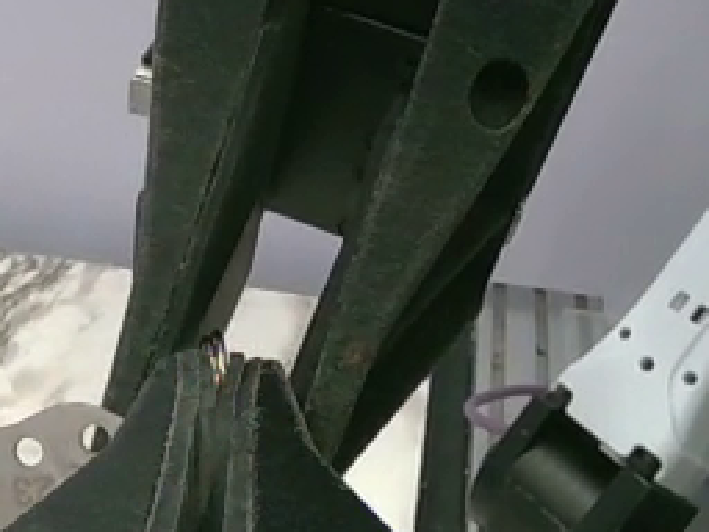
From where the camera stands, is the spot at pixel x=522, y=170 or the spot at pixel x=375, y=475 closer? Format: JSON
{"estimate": "spot at pixel x=522, y=170"}
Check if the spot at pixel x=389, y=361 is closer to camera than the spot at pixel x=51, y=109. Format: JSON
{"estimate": true}
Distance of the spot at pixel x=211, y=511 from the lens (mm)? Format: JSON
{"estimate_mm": 97}
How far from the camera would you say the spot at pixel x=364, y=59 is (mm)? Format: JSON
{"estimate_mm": 166}
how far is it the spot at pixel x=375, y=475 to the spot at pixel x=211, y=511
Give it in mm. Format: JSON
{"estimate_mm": 562}
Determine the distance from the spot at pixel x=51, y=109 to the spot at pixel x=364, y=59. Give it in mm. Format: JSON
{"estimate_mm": 646}
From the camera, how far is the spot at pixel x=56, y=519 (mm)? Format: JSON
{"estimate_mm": 88}
